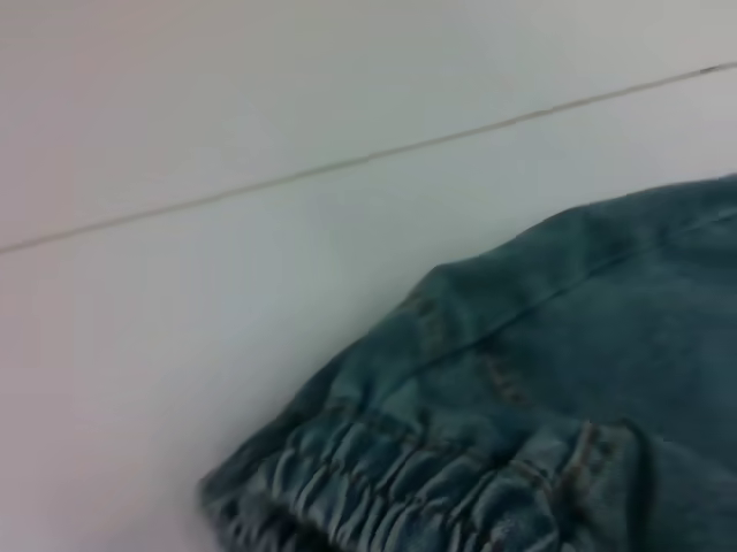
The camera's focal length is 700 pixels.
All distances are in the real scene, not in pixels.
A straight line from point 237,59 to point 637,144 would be 9.6 inches long.
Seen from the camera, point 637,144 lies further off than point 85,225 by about 3.3 inches.
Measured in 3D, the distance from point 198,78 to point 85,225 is 5.0 inches.
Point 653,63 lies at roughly 18.6 inches from the camera.
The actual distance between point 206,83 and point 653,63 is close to 11.5 inches.
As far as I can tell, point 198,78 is 16.2 inches from the camera.
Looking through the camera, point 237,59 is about 16.8 inches away.
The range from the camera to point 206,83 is 16.1 inches.
